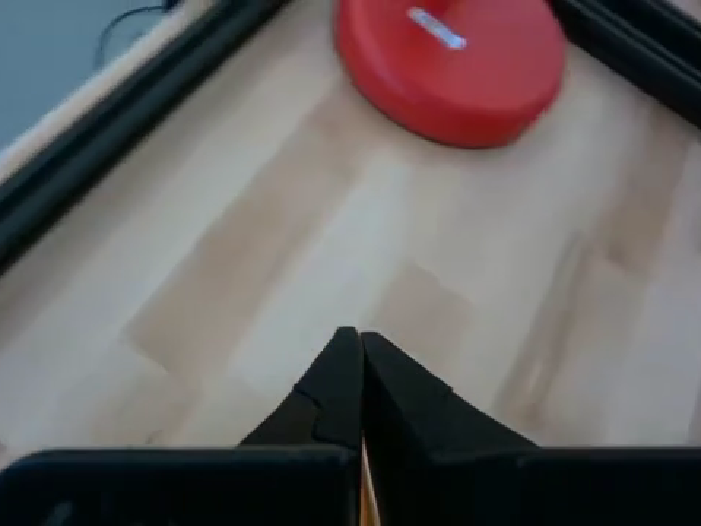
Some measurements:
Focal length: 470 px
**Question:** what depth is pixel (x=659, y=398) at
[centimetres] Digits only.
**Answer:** 26.2

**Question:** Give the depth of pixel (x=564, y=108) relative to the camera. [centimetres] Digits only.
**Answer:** 32.1

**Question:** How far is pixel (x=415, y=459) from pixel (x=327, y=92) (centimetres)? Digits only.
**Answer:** 23.8

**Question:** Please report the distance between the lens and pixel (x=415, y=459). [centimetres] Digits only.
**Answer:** 6.4

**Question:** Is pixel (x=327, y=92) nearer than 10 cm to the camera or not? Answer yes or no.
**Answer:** No

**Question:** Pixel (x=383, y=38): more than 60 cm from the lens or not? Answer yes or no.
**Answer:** No

